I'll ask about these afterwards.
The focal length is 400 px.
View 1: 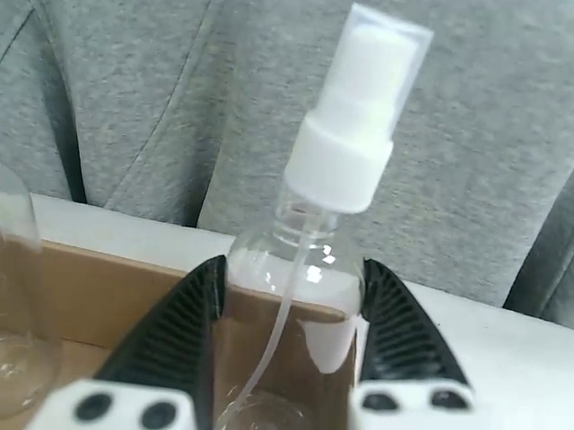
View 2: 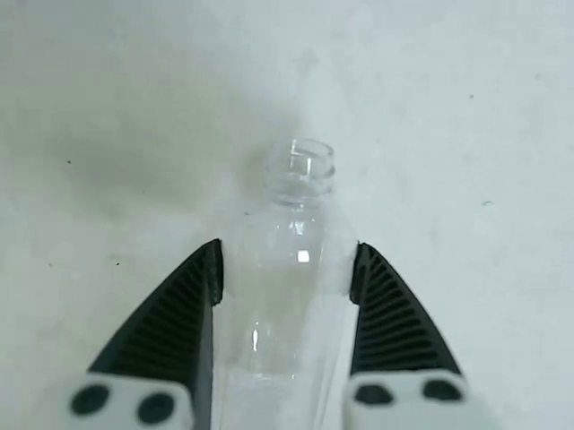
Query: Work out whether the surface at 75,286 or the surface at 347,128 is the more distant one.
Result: the surface at 75,286
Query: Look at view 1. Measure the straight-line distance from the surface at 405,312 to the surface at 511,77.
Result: 13.7 cm
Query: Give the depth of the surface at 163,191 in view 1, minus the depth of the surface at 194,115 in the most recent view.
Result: 15.4 cm
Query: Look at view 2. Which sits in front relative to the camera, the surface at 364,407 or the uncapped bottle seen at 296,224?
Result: the surface at 364,407
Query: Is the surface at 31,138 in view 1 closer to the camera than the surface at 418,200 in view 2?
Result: no
